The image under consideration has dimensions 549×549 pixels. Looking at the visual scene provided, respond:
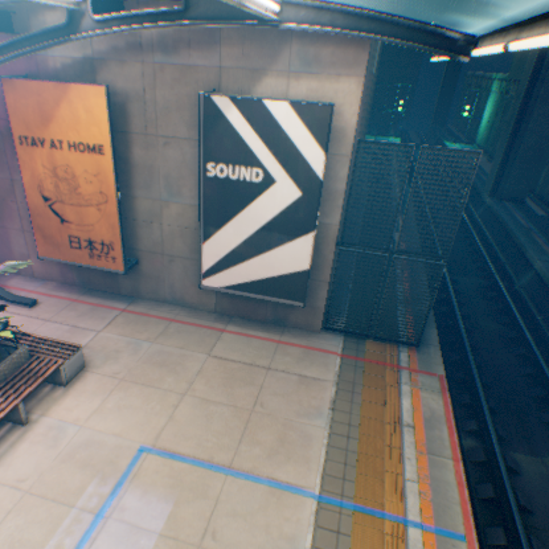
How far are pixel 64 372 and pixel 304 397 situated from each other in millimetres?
5154

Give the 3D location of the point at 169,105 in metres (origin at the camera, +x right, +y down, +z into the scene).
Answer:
(-2.42, -3.77, 9.91)

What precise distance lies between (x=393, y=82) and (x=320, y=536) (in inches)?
2206

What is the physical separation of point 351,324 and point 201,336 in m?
3.95

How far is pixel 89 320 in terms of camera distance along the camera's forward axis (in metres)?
10.9

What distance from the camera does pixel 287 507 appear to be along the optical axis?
21.5 feet

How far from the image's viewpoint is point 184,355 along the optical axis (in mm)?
9964

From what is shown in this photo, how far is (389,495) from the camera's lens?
23.0 feet

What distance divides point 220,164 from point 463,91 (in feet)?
192

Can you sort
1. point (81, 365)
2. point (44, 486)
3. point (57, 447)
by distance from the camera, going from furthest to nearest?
point (81, 365)
point (57, 447)
point (44, 486)

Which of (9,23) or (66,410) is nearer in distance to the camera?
(66,410)

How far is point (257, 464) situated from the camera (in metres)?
7.25

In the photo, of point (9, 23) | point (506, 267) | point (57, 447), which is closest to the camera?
point (57, 447)

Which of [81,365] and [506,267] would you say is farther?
[506,267]

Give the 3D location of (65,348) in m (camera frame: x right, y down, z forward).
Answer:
(-4.59, 1.64, 8.82)

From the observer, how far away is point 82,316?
11.1 m

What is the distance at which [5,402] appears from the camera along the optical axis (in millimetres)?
7162

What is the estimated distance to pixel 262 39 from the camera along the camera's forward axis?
9.03 metres

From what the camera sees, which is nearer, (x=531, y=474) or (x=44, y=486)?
(x=44, y=486)

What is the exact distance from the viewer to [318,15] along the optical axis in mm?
7353

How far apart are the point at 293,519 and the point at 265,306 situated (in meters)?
5.94

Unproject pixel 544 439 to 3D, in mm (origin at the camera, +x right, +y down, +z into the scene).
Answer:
(6474, 4053, 10353)

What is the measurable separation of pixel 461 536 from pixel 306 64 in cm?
898
